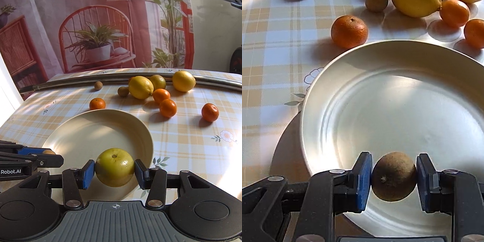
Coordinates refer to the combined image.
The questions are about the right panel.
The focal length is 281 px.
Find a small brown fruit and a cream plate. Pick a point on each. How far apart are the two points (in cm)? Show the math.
Small brown fruit: pixel (394, 176), depth ≈ 13.3 cm
Cream plate: pixel (398, 101), depth ≈ 24.7 cm
Gap in the image plane ≈ 3.3 cm
Depth gap = 24.7 − 13.3 = 11.4 cm
Distance = √(gap in the image plane² + depth gap²) = √(3.3² + 11.4²) = 11.9 cm
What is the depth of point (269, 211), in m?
0.072
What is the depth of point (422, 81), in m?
0.271
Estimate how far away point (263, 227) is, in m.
0.064
